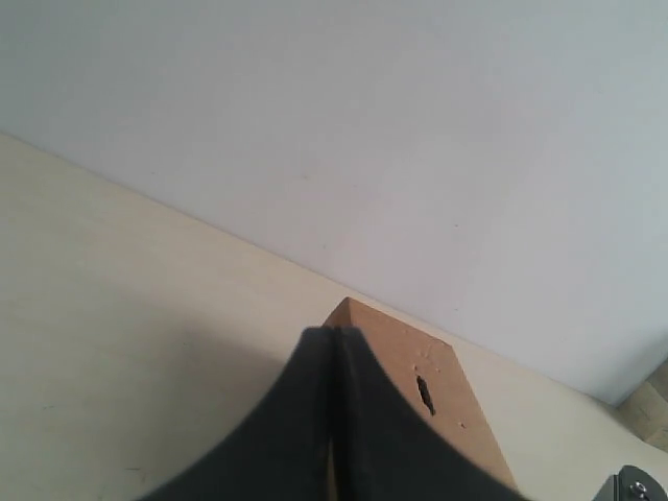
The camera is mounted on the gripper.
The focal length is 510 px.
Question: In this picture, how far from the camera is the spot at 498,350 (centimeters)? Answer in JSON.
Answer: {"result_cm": 86.5}

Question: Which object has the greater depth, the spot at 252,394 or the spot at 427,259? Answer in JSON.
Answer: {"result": "spot at 427,259"}

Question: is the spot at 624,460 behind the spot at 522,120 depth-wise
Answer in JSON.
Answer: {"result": true}

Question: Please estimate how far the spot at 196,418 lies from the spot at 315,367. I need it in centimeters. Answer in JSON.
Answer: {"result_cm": 36.4}

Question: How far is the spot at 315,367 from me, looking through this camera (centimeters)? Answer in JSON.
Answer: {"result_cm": 9.4}

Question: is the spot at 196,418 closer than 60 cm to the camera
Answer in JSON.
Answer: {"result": true}

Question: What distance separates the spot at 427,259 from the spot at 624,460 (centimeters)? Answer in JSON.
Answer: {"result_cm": 43.4}

